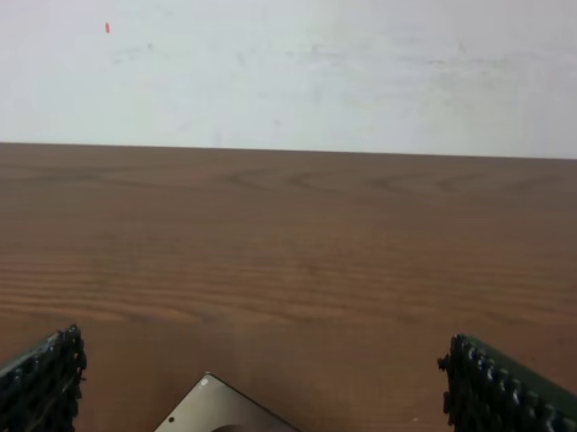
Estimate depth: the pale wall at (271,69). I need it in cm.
Around 55.6 centimeters.
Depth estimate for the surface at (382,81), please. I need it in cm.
Somewhere near 57.7 centimeters.
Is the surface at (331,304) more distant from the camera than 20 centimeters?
Yep.
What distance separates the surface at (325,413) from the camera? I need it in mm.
Approximately 260 millimeters.
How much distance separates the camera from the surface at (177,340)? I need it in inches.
Approximately 11.8 inches.
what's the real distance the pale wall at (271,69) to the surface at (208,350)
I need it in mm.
405 millimeters or so.
